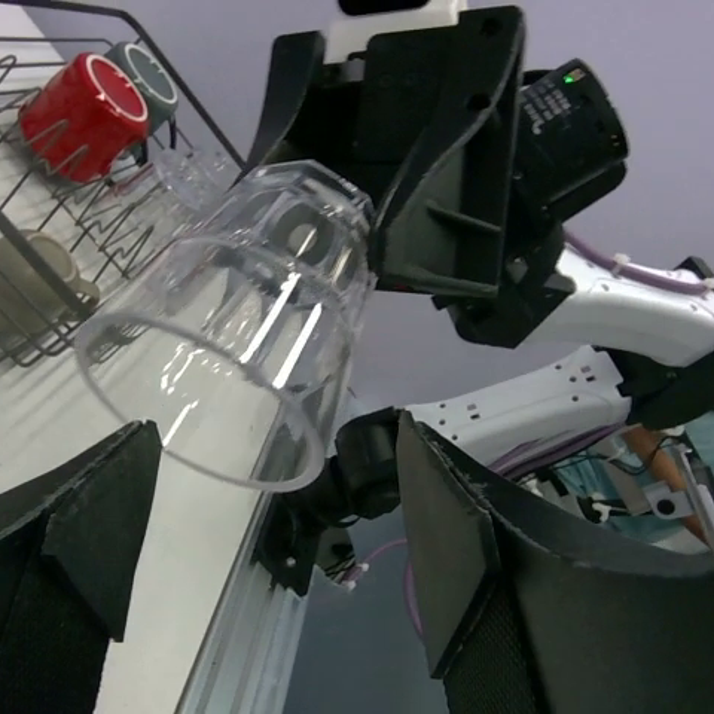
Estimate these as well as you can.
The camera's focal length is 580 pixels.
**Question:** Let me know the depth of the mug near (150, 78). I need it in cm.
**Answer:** I'd estimate 60.2 cm.

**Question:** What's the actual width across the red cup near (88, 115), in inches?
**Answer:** Best guess: 4.3 in.

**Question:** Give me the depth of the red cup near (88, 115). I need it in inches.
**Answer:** Close to 20.0 in.

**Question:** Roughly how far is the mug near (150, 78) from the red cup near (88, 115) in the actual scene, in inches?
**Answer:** It comes to 5.0 in.

